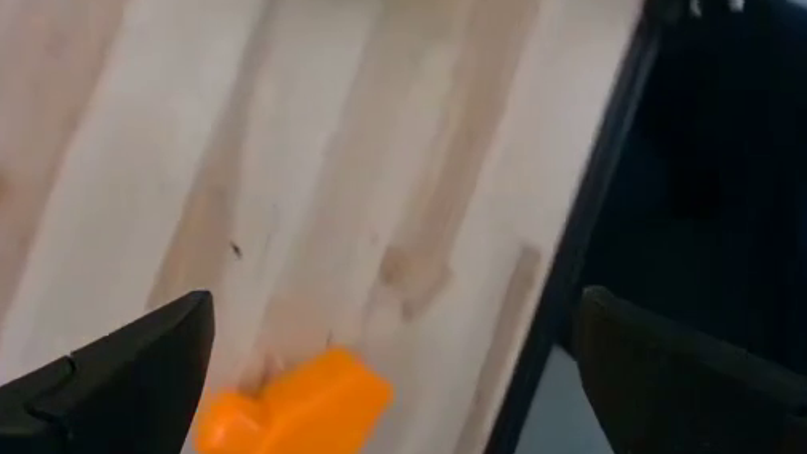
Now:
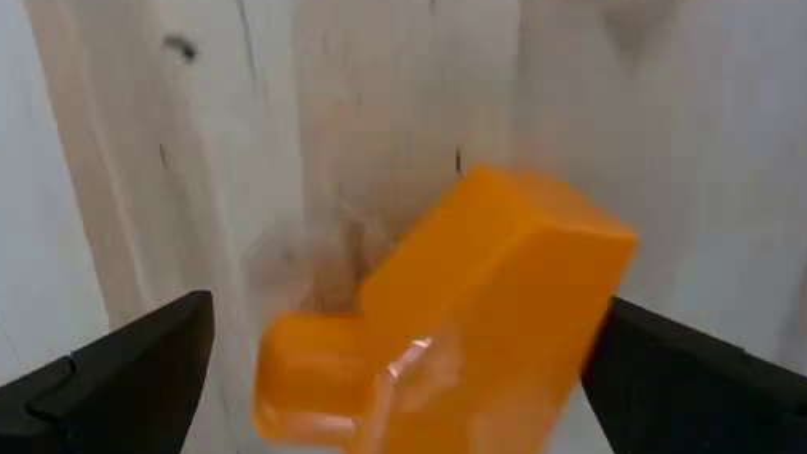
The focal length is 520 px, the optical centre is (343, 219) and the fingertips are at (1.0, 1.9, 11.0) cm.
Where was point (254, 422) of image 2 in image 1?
[197, 445]
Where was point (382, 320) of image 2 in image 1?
[271, 406]
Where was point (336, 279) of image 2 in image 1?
[251, 382]
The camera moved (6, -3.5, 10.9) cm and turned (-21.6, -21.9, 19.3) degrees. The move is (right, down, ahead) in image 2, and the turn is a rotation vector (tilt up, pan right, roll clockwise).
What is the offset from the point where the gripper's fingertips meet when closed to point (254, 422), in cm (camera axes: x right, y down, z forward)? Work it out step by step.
Match in image 1: (197, 445)
Lens distortion: small
Corrected for the turn = (197, 445) rotated by (21.6, 21.9, -19.3) degrees = (445, 236)
Parallax in x = 445 - 254 = 191 px
Pixels from centre = 445 - 343 = 102 px
Depth = (focal length * move right - pixels from centre * move ahead) / parallax = (520 * 6 - 102 * 10.9) / 191 = (3120 - 1111.8) / 191 = 2008.2 / 191 = 10.5 cm
Right of the camera = (x - centre x) * depth / focal length = (254 - 343) * 10.5 / 520 = -1.8 cm
Down from the camera = (y - centre y) * depth / focal length = (422 - 219) * 10.5 / 520 = 4.1 cm
Offset = (right, down, depth) - fingertips = (-1.8, 4.1, 10.5) - (1.0, 1.9, 11.0) = (-2.8, 2.2, -0.5) cm
Between the fingers? no
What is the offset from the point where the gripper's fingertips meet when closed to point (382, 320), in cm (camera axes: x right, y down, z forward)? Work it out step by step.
Match in image 1: (271, 406)
Lens distortion: small
Corrected for the turn = (271, 406) rotated by (21.6, 21.9, -19.3) degrees = (502, 186)
Parallax in y = 186 - 320 = -134 px
Pixels from centre = 186 - 219 = -33 px
Depth = (focal length * move down - pixels from centre * move ahead) / parallax = (520 * (-3.5) - (-33) * 10.9) / (-134) = (-1820 - (-359.7)) / (-134) = -1460.3 / (-134) = 10.9 cm
Right of the camera = (x - centre x) * depth / focal length = (382 - 343) * 10.9 / 520 = 0.8 cm
Down from the camera = (y - centre y) * depth / focal length = (320 - 219) * 10.9 / 520 = 2.1 cm
Offset = (right, down, depth) - fingertips = (0.8, 2.1, 10.9) - (1.0, 1.9, 11.0) = (-0.2, 0.2, -0.1) cm
Between the fingers? yes
